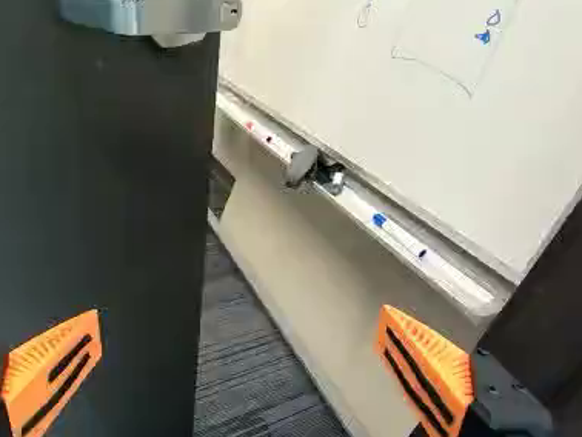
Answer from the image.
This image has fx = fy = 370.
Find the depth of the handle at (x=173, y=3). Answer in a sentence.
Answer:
By my estimate, the handle at (x=173, y=3) is 26.7 centimeters from the camera.
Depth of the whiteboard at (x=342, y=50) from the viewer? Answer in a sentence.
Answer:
The photo places the whiteboard at (x=342, y=50) at a depth of 77.4 centimeters.
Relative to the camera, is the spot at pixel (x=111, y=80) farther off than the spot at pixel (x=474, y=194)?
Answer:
Nope.
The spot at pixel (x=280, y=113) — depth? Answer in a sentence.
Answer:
Along the camera's viewing axis, the spot at pixel (x=280, y=113) is 99.1 centimeters out.
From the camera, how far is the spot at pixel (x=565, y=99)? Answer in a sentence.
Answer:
The camera sees the spot at pixel (x=565, y=99) at a depth of 48.5 centimeters.
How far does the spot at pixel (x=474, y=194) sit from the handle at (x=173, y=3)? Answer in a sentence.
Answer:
The segment joining the handle at (x=173, y=3) and the spot at pixel (x=474, y=194) has a length of 49.8 centimeters.
